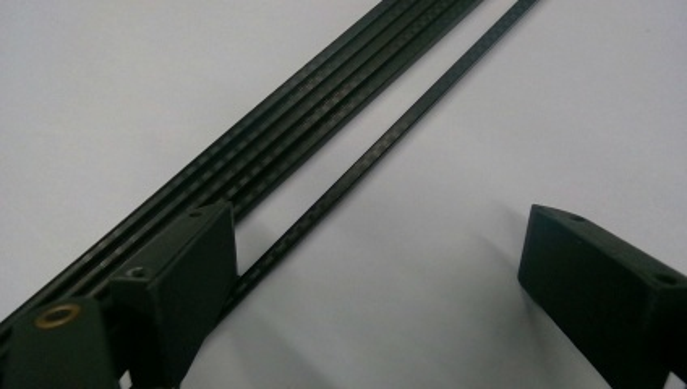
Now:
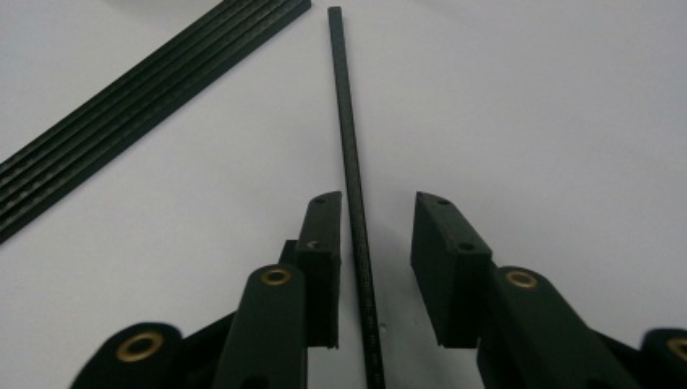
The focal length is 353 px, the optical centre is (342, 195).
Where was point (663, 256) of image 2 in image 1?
out of view
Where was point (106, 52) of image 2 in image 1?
[312, 0]
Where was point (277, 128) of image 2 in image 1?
[526, 82]
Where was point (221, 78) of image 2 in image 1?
[447, 31]
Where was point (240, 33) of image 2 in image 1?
out of view
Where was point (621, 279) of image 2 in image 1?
out of view
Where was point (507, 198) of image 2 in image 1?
out of view
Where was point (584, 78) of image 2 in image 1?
out of view
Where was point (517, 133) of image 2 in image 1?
out of view
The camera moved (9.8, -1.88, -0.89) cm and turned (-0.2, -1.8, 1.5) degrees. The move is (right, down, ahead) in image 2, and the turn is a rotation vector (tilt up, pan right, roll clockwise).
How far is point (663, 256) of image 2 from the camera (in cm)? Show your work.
Same point in image 1: out of view, so can't triangulate
Estimated depth ≈ 11.3 cm
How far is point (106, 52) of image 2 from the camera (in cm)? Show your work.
Same point in image 1: (312, 0)
Lens distortion: small
Without the rotation = (312, 0) rotated by (0.2, 1.8, -1.5) degrees = (318, 0)
Parallax in x = 318 - 106 = 212 px
Pixels from centre = 318 - 342 = -24 px
Depth = (focal length · move right - pixels from centre · move ahead) / parallax = (353 · 9.8 - (-24) · (-0.89)) / 212 = (3459.4 - 21.36) / 212 = 3438.04 / 212 = 16.2 cm
